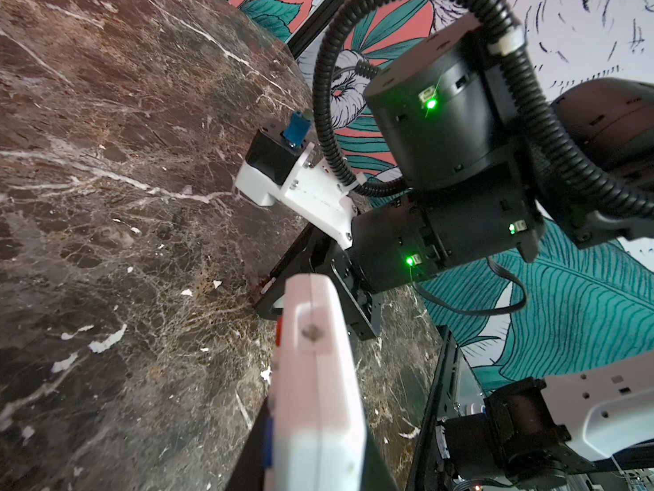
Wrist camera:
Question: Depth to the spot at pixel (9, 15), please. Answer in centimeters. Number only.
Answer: 19.1

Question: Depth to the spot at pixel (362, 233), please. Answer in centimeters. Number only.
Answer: 20.9

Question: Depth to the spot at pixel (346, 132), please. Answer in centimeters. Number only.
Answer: 73.5

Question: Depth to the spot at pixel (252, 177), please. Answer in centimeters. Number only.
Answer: 19.3

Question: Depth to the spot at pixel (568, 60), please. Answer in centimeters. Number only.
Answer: 53.9

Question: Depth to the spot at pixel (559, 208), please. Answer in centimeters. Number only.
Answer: 15.9

